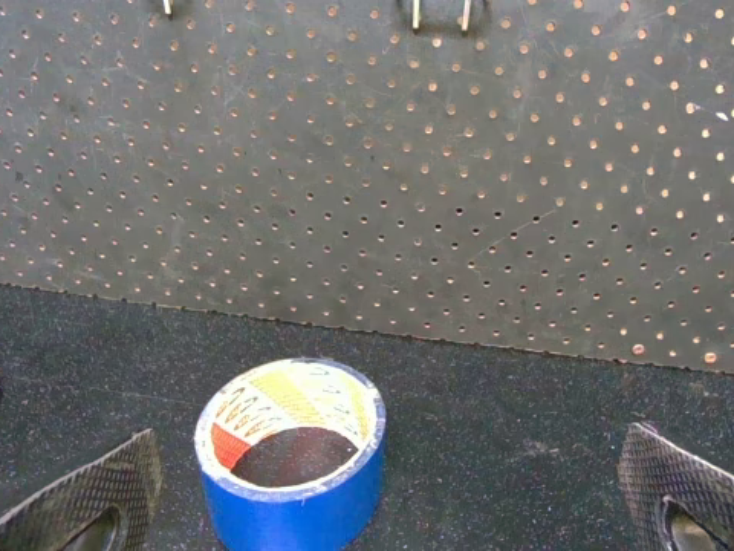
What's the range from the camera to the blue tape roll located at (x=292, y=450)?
290 mm
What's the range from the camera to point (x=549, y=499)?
263 mm
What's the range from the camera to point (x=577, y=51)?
280 mm
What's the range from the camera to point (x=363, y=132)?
325 mm
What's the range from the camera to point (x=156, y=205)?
378 mm
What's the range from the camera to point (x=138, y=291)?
414 mm
